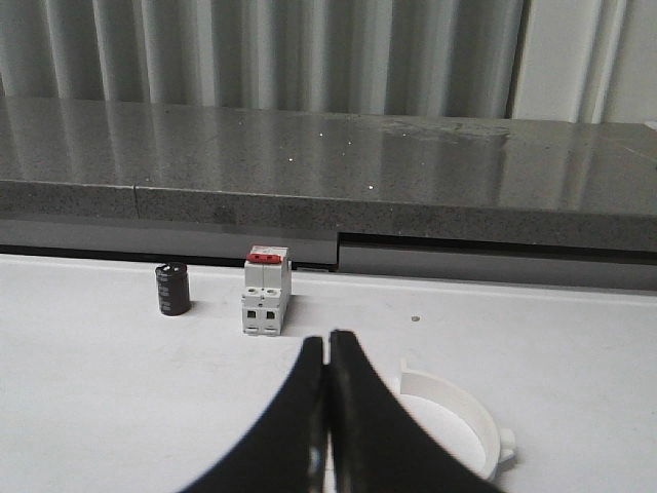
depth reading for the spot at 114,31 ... 1.045 m.
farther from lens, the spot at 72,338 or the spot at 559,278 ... The spot at 559,278.
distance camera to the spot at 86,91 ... 1.110 m.
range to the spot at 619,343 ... 0.480 m.
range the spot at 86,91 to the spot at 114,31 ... 0.152 m.
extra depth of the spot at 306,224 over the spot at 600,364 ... 0.115 m.
